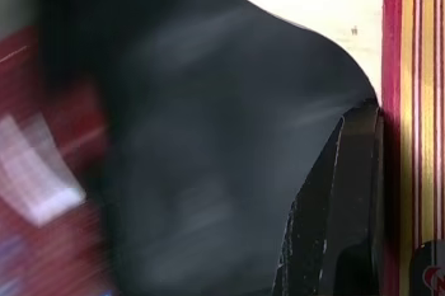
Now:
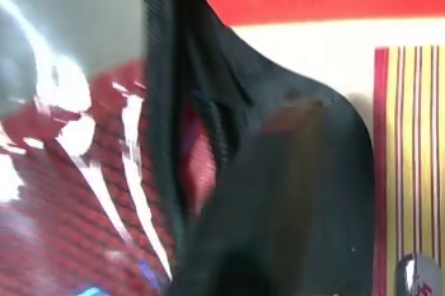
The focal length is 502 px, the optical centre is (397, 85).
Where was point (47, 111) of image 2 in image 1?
out of view
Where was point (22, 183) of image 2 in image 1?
out of view
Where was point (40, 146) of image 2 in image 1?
out of view
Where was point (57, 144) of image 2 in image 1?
out of view
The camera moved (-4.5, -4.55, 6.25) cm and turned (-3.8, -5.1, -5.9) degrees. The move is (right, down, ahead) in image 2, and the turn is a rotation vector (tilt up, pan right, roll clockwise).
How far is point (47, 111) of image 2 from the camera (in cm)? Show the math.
Match in image 1: out of view, so can't triangulate
Depth by eye ≈ 16.1 cm
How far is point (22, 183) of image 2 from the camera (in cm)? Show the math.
Match in image 1: out of view, so can't triangulate
Depth by eye ≈ 15.8 cm
